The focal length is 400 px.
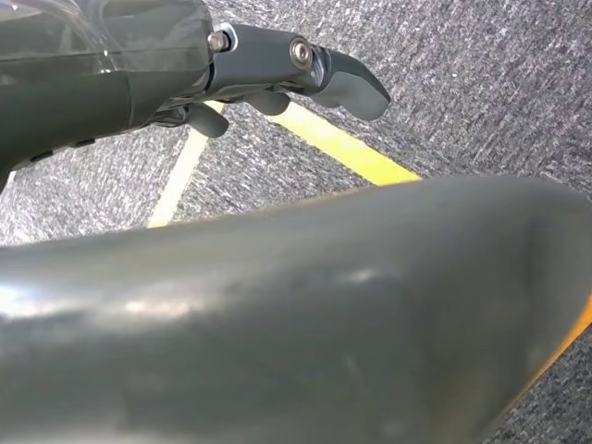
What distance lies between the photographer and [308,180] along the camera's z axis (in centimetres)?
66.9

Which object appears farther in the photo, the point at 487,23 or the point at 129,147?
the point at 129,147

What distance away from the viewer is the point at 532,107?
527 mm

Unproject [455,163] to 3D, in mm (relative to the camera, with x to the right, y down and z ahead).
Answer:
(217, -80, 565)

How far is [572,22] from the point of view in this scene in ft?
1.653

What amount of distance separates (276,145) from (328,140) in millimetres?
96

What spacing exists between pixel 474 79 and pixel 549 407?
44.5 cm

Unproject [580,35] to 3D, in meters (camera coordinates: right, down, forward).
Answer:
(0.338, -0.222, 0.502)

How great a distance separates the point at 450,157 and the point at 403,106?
0.097 metres

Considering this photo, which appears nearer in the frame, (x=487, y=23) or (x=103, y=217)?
(x=487, y=23)

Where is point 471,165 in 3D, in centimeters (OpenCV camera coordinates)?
(23.5, -7.7, 55.8)

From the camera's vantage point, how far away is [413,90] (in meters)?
0.576

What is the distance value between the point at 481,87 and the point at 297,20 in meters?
0.289

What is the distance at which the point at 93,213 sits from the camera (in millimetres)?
893

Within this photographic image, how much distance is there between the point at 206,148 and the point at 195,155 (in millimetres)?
34

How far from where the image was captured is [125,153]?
0.845m

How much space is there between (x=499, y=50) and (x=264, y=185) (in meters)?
0.390

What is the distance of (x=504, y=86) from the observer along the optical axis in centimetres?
53.6

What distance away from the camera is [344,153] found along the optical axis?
2.086 feet

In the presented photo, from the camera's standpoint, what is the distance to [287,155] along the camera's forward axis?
679mm

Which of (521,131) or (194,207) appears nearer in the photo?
(521,131)
